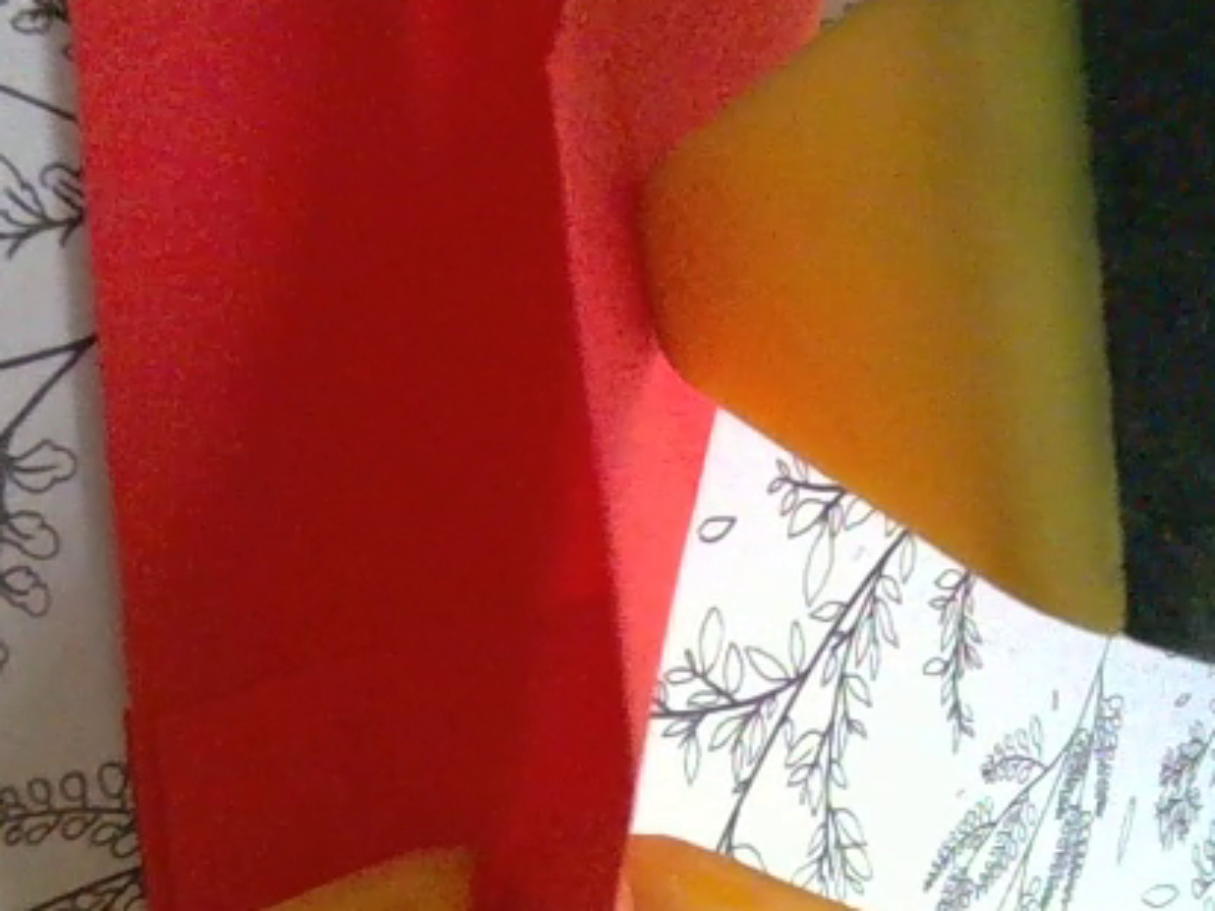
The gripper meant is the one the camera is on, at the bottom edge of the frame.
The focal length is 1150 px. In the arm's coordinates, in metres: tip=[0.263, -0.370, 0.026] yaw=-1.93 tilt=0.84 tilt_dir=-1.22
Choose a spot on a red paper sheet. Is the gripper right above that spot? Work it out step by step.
Red paper sheet: at (408, 16)
Spot straight below the gripper: (548, 896)
Offset right in the image ~ -0.012 m
Offset up in the image ~ 0.070 m
Image right, in the arm's axes = (cos(yaw), sin(yaw)) = (cos(-1.93), sin(-1.93)) = (-0.352, -0.936)
Image up, in the arm's axes = (-sin(yaw), cos(yaw)) = (0.936, -0.352)
Move = offset right * image right + offset up * image up = -0.012 * (-0.352, -0.936) + 0.070 * (0.936, -0.352) = (0.070, -0.013) m
New position = tip + move = (0.263, -0.370) + (0.070, -0.013) = (0.333, -0.383) m
Length of the move = sqrt(0.070**2 + (-0.013)**2) = 0.071 m
Lined up (within 0.02 m)? 0.071 >= 0.02, so no
